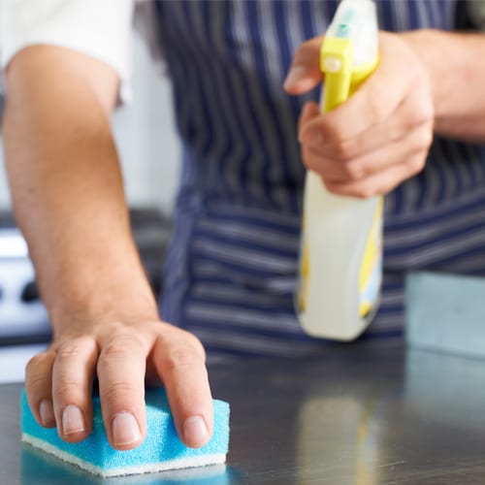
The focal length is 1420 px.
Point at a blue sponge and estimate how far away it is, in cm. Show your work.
Location: (139, 457)
Opposite edges: (22, 439), (228, 441)
Size in the image = sqrt((228 - 22)^2 + (441 - 439)^2) = 206 px
Actual size: about 10.5 cm
Depth = focal length * actual size / size in the image = 1420 * 10.5 / 206 = 72.4 cm
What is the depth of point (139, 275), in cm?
86.8
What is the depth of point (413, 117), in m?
0.906
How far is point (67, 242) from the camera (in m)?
0.884
